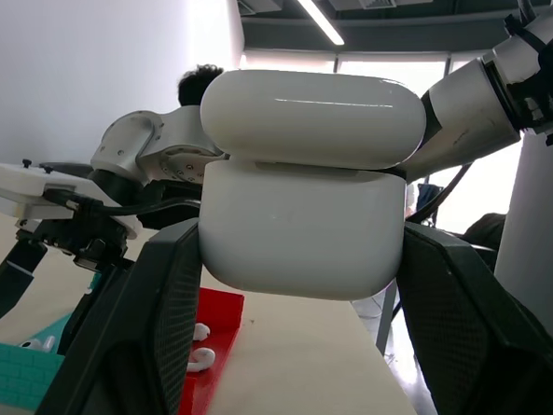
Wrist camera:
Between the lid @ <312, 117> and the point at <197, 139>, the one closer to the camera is the lid @ <312, 117>.
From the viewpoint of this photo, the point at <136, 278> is 0.067 m away.
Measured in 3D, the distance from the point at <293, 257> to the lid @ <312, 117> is 0.032 m.
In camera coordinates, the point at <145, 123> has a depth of 0.308 m.
